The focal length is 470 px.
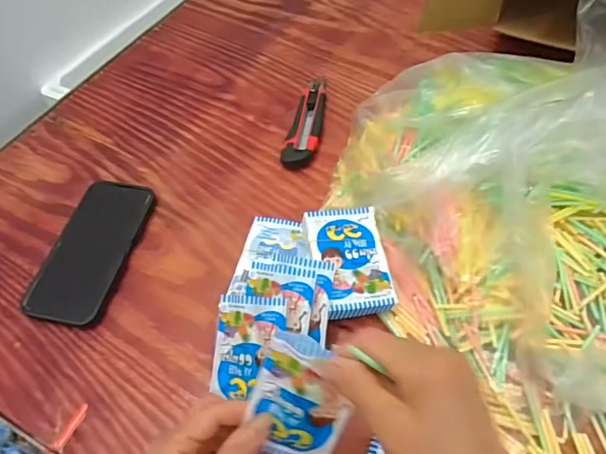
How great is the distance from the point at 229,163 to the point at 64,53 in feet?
1.802

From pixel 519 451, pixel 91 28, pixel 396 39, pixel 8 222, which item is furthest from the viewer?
pixel 91 28

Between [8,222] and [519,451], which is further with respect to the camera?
[8,222]

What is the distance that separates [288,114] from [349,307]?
0.301 meters

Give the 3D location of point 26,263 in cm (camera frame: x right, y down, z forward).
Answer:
(-29.3, 3.9, 49.9)

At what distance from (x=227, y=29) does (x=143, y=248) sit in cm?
41.1

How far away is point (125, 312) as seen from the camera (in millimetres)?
459

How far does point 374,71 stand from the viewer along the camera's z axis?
2.173 feet

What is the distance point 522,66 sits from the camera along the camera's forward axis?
53.4 centimetres

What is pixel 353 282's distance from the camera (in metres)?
0.433

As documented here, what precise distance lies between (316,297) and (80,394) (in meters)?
0.225

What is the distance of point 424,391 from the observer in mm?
248

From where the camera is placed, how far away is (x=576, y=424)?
383 millimetres

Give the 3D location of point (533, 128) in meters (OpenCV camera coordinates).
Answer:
(0.190, -0.081, 0.387)

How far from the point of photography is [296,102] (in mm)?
630

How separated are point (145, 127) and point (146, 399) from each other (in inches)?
13.73

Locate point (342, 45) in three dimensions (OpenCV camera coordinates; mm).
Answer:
(58, -269, 700)

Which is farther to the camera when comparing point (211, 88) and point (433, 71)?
point (211, 88)

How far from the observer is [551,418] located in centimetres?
38.7

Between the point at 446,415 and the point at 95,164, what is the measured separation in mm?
497

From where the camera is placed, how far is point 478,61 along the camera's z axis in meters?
0.542

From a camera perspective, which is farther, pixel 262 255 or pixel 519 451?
pixel 262 255

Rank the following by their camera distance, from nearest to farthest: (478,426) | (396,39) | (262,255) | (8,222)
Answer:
(478,426)
(262,255)
(8,222)
(396,39)
